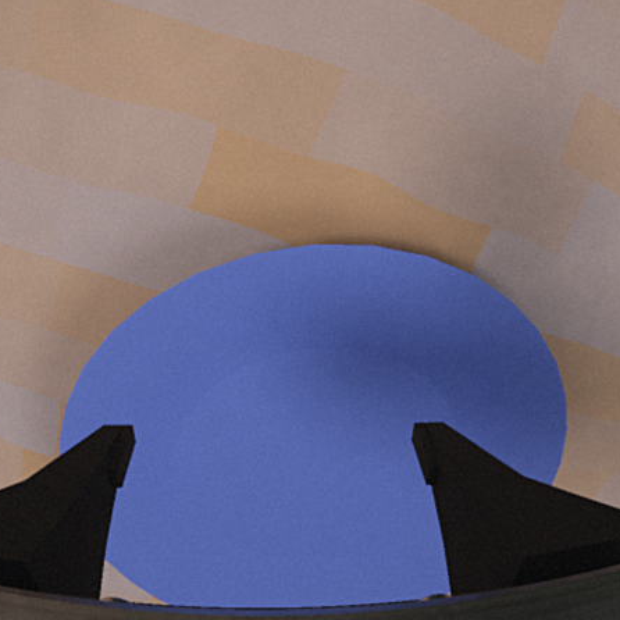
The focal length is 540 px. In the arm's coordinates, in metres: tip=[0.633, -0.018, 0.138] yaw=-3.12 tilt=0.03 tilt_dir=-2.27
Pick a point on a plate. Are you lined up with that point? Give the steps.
Plate: at (309, 423)
Spot straight below the gripper: (264, 231)
Gap right in the picture ≈ 0.020 m
Gap up in the picture ≈ -0.097 m
Picture right, in the arm's axes = (cos(yaw), sin(yaw)) = (cos(-3.12), sin(-3.12)) = (-1.000, -0.022)
Picture up, in the arm's axes = (-sin(yaw), cos(yaw)) = (0.022, -1.000)
Move = gap right · picture right + gap up · picture up = 0.020 · (-1.000, -0.022) + (-0.097) · (0.022, -1.000) = (-0.022, 0.097) m
Target = tip + move = (0.633, -0.018) + (-0.022, 0.097) = (0.611, 0.079) m
Distance to move = √((-0.022)² + 0.097²) = 0.099 m
Lined up (within 0.02 m)? 0.099 ≥ 0.02, so no
